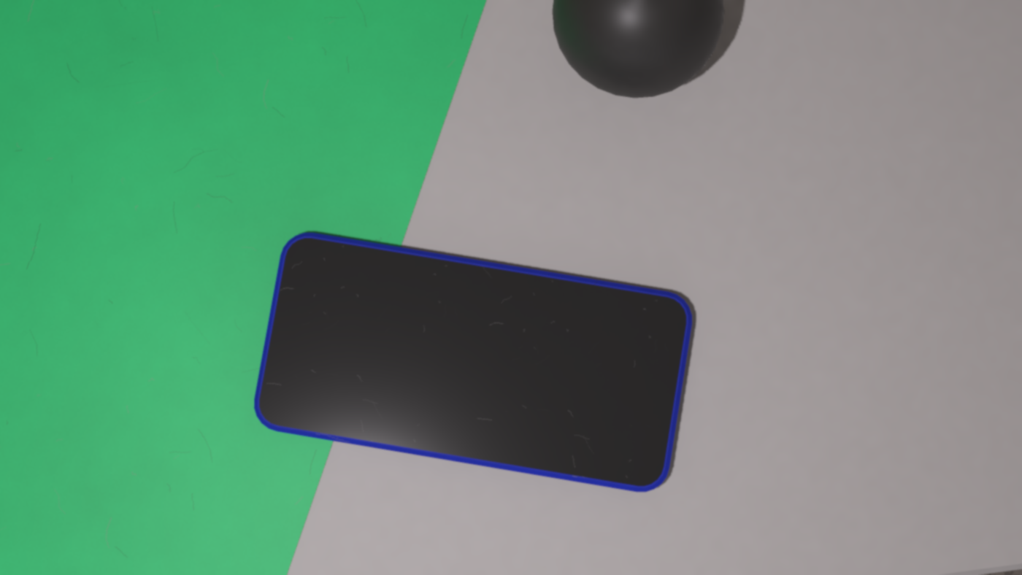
estimated depth of the phone at 474,362 - 56cm
measured depth of pixel 555,282 - 56cm
depth of pixel 25,535 - 56cm
depth of pixel 597,366 - 56cm
measured depth of pixel 293,307 - 56cm
the phone at 474,362–pixel 500,565 distance - 7cm
